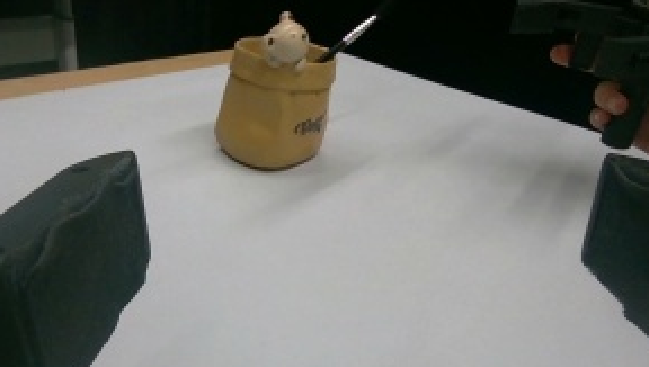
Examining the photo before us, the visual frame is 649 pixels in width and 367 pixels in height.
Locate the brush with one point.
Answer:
(357,30)

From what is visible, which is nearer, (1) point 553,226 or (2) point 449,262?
(2) point 449,262

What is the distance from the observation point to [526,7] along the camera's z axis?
37.6cm

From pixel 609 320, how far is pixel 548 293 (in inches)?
1.27

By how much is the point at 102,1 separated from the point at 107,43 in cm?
19.6

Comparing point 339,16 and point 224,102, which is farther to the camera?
point 339,16

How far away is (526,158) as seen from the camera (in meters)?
0.461

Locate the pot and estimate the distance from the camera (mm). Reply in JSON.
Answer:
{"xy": [276, 102], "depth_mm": 326}

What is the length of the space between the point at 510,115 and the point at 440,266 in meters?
0.369

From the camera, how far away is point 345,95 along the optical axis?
548mm

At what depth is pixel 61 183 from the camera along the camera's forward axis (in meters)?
0.079

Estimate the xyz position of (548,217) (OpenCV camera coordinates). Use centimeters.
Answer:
(16.5, 2.5, 35.7)

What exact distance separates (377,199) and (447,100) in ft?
1.001

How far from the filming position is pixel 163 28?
2501 mm

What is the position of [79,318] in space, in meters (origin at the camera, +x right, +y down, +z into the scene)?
(-0.036, 0.020, 0.071)

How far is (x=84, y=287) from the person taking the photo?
7.3 centimetres

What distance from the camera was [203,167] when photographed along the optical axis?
0.339 m

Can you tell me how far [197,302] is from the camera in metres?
0.221

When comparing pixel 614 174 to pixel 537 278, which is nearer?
pixel 614 174
